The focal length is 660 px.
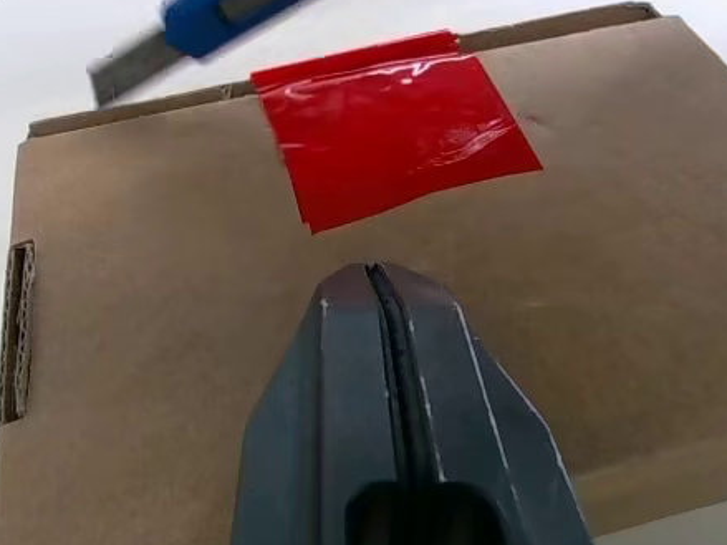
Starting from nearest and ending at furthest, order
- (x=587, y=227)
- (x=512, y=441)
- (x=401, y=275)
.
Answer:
(x=512, y=441) → (x=401, y=275) → (x=587, y=227)

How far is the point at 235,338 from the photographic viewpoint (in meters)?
0.11

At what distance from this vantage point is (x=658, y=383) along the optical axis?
0.327 feet

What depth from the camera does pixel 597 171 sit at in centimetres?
12.8

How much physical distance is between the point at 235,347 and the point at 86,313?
0.03 metres

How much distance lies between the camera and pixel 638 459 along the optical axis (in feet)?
0.31

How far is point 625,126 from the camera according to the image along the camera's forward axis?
136 mm

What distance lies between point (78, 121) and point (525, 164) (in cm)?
10.0

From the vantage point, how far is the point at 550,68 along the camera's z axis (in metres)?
0.15

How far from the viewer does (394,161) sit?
134 mm

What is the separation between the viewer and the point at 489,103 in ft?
0.47

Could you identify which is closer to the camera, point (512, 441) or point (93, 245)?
point (512, 441)

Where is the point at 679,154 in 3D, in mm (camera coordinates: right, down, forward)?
(62, -23, 131)

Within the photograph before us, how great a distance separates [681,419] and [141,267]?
91mm

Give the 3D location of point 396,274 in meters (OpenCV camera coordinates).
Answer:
(0.004, 0.000, 0.086)

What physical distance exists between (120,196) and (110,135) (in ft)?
0.07

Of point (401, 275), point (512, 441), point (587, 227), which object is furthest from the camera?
point (587, 227)

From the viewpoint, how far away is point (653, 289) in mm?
110

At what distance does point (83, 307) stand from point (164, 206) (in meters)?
0.03

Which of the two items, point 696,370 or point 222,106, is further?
point 222,106

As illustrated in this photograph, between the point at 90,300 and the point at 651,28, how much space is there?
0.14 metres

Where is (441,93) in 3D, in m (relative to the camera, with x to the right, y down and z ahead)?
(0.017, -0.040, 0.146)

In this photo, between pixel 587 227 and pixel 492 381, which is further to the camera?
pixel 587 227
